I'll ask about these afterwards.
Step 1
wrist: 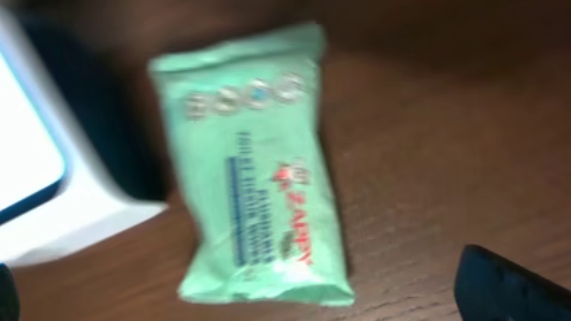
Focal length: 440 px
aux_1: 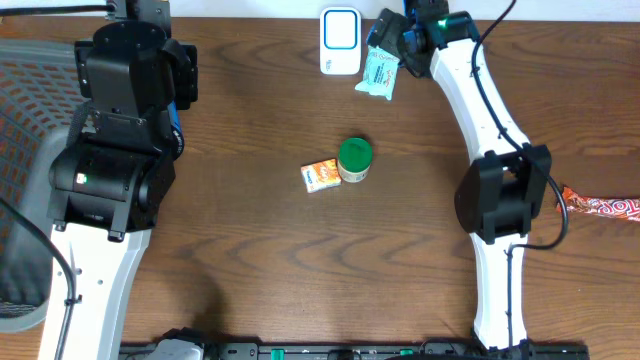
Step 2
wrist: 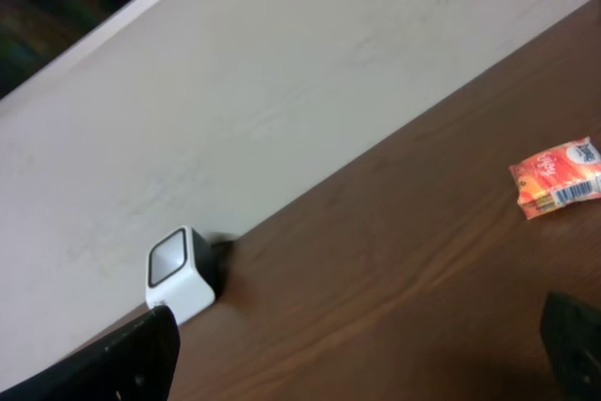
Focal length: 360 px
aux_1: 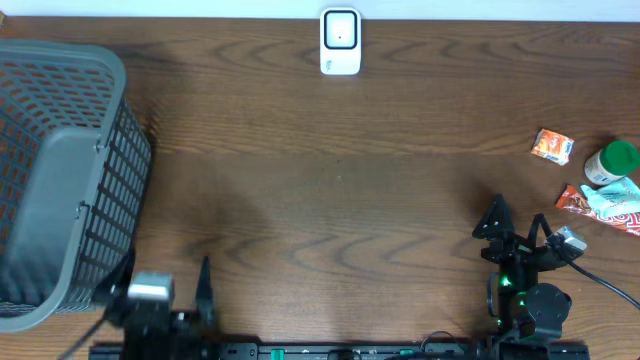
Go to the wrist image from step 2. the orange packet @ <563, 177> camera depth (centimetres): 29.1
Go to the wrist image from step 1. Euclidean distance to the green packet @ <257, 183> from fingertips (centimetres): 12.7
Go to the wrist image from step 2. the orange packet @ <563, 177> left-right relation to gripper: right
